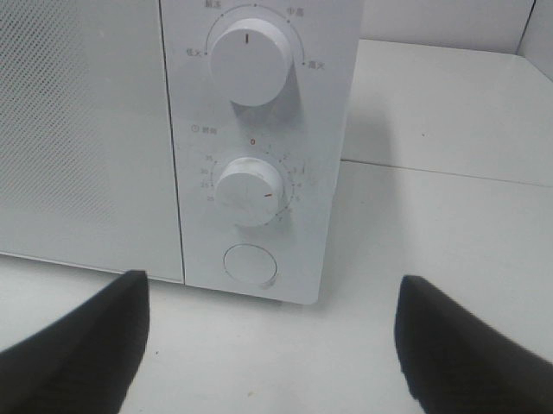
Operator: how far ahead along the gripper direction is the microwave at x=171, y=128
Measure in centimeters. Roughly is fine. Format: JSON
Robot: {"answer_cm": 13}
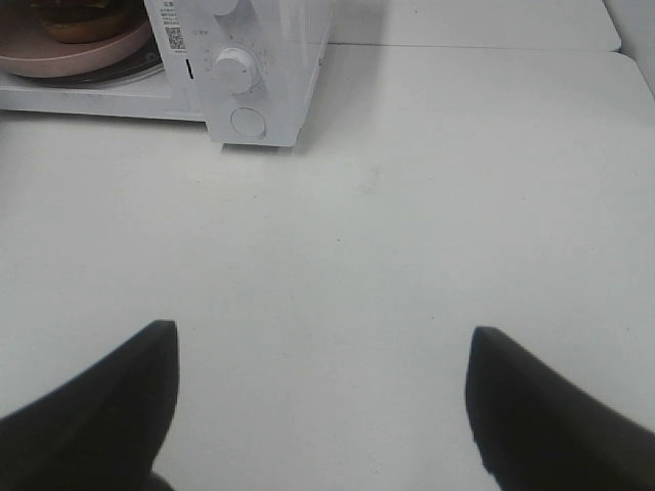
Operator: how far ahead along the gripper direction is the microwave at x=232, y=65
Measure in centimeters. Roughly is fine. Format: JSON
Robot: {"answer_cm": 37}
